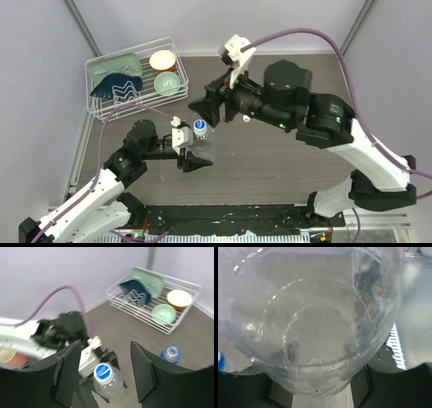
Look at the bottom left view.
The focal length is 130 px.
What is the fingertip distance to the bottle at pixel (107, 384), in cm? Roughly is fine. 11 centimeters
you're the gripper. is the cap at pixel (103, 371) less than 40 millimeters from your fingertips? no
